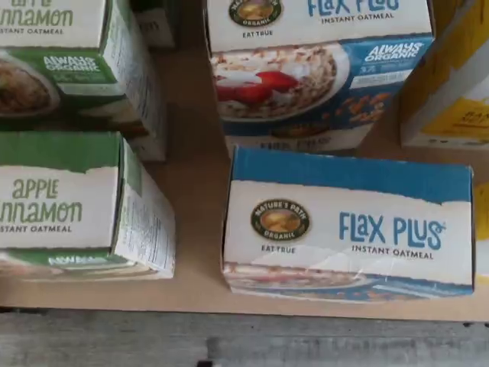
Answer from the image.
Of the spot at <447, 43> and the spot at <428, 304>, the spot at <428, 304> is lower.
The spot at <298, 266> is 20.4cm above the shelf.
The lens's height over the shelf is 43.0cm.
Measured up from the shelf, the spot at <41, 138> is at 19.9cm.
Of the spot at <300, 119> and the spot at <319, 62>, the spot at <300, 119> is lower.
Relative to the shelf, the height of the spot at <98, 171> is 20.0cm.
